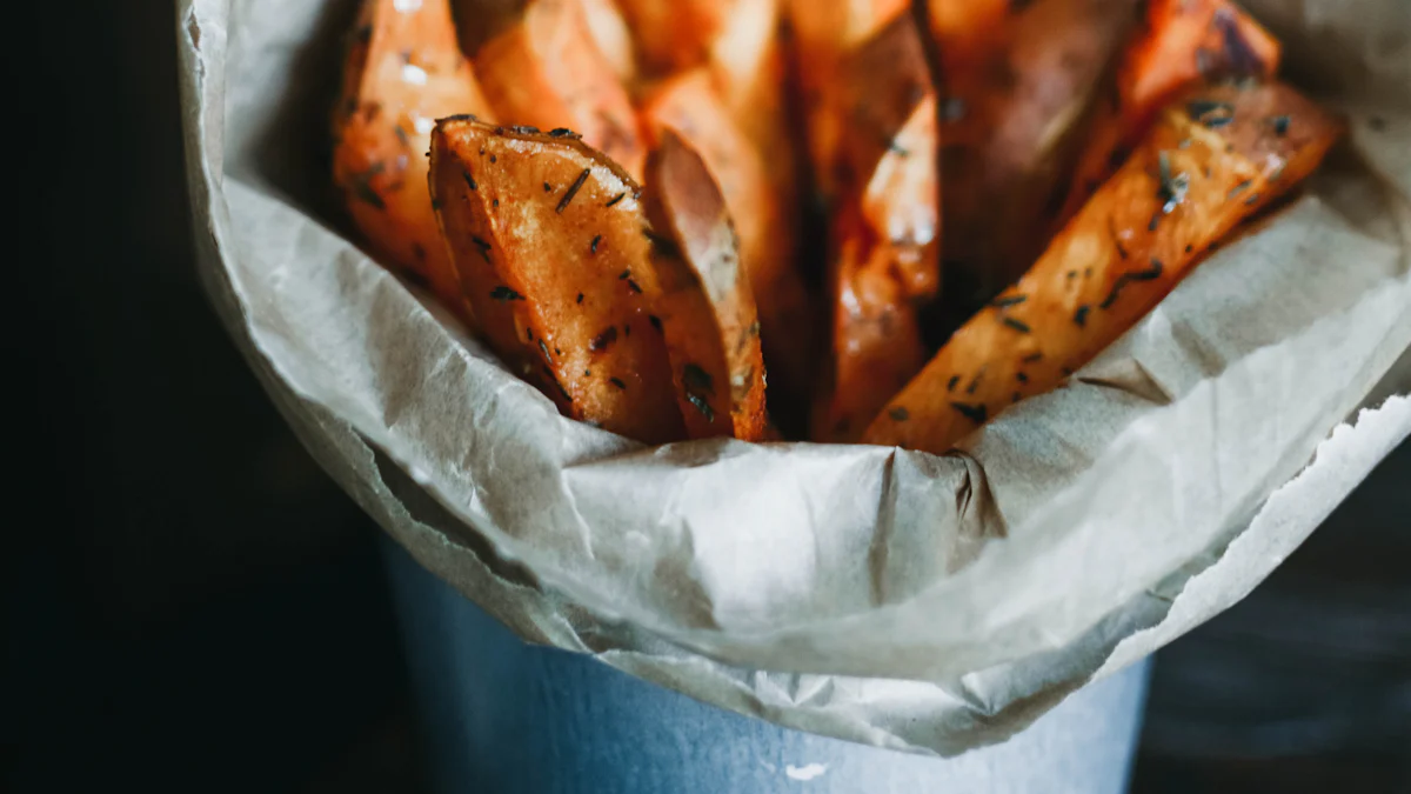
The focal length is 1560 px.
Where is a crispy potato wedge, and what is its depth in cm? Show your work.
Pixel: (1117, 255)
Endpoints: (873, 442), (1304, 99)
Apparent span = √((1304 − 873)² + (442 − 99)²) = 551 px
Real span ≈ 6.0 cm
Depth = focal length × real span / apparent span = 1560 × 6.0 / 551 = 17.0 cm
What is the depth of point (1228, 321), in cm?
16.1
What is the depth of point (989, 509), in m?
0.154
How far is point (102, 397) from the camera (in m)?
0.222
